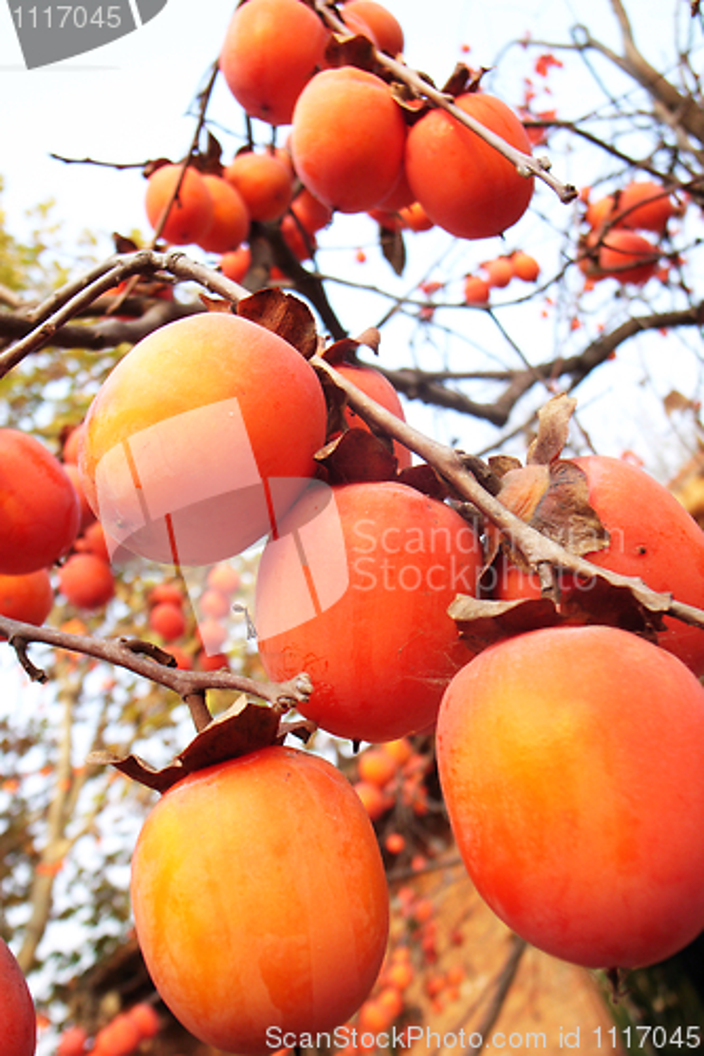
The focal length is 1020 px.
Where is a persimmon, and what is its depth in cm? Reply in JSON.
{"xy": [366, 605], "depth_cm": 27.4}
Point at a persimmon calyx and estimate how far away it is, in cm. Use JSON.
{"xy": [214, 744], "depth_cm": 26.6}
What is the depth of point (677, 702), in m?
0.230
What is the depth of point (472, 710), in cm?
24.0
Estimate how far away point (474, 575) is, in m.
0.286
